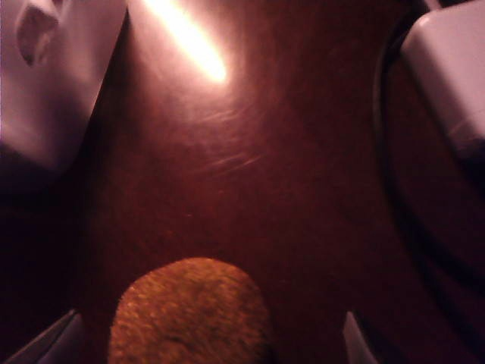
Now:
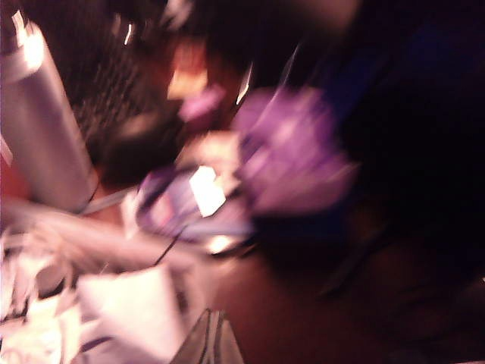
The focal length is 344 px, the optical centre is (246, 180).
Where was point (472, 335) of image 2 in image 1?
out of view
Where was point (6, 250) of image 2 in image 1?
out of view
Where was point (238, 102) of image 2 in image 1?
out of view
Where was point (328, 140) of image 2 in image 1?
out of view
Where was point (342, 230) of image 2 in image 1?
out of view
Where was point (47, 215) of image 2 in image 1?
out of view
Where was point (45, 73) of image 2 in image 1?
out of view
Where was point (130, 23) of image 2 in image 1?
out of view
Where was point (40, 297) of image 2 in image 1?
out of view
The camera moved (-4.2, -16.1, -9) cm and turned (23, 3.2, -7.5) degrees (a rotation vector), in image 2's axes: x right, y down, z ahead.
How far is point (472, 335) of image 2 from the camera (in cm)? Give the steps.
Same point in image 1: out of view, so can't triangulate
Estimated depth ~ 34.8 cm
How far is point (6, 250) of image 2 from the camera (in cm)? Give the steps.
Same point in image 1: out of view, so can't triangulate
Estimated depth ~ 29.7 cm
